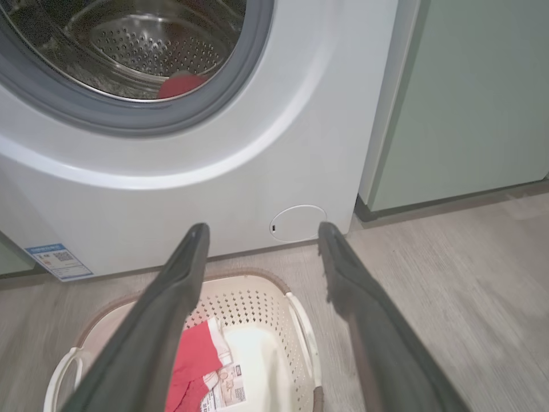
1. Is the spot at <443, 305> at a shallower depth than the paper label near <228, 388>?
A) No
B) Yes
A) No
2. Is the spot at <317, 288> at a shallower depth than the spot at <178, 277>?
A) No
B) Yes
A) No
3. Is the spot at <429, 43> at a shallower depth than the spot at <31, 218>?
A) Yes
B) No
A) Yes
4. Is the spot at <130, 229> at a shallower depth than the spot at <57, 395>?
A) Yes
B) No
B) No
